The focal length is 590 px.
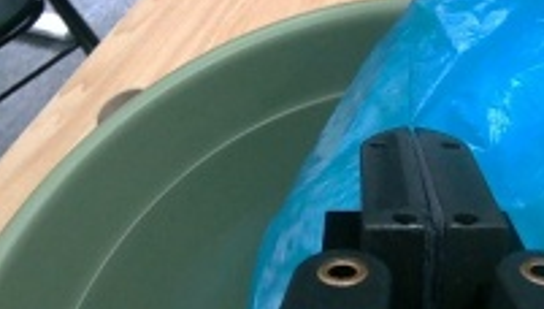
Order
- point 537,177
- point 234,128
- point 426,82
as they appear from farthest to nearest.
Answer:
point 234,128, point 426,82, point 537,177

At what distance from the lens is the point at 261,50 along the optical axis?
0.191 metres

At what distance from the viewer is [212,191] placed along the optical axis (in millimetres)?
212

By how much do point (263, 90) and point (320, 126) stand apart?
2.5 cm

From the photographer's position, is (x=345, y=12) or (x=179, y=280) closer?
(x=345, y=12)

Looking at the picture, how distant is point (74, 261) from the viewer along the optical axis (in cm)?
18.5

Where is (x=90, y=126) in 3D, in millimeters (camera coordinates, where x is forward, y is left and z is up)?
(514, 148, 24)

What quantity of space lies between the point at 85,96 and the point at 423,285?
0.502m

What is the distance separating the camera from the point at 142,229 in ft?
0.659

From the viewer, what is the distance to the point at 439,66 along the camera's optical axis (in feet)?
0.439

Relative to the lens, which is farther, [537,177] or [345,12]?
[345,12]

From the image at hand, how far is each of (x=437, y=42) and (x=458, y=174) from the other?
0.059m

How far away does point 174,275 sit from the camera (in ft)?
0.693

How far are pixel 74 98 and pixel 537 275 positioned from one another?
518mm

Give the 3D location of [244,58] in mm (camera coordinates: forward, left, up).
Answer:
(192, 8, 31)

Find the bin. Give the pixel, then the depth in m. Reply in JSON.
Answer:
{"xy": [133, 242], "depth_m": 0.200}

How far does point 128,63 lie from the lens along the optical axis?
55.1 cm

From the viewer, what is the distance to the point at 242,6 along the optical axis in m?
0.549
